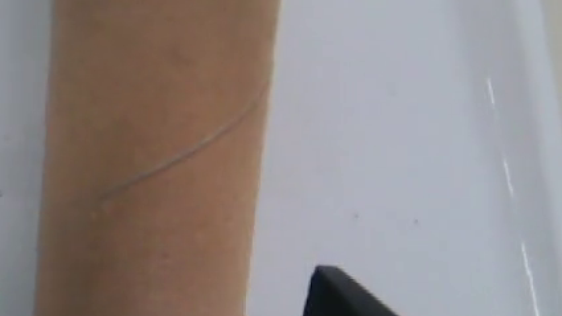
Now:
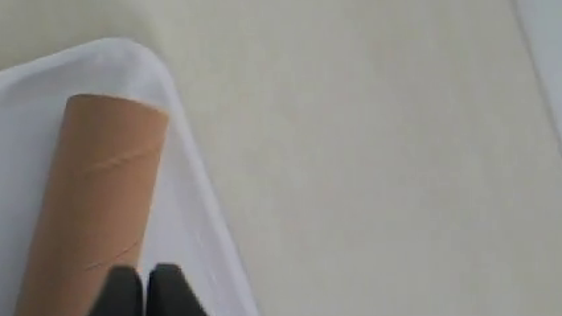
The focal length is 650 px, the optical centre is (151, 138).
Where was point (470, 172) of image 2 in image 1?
out of view
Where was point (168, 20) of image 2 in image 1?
out of view
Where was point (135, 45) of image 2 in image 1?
out of view
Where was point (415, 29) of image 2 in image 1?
out of view
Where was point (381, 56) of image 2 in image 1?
out of view
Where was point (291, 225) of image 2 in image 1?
out of view
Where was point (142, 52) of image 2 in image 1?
out of view
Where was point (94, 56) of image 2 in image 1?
out of view
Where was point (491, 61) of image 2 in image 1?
out of view
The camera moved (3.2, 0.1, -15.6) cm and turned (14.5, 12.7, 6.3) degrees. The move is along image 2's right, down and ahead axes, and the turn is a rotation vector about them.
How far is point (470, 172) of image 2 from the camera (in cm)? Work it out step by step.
Same point in image 1: out of view, so can't triangulate
Depth by eye ≈ 39.0 cm
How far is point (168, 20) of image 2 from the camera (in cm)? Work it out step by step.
Same point in image 1: out of view, so can't triangulate
Depth by eye ≈ 35.4 cm
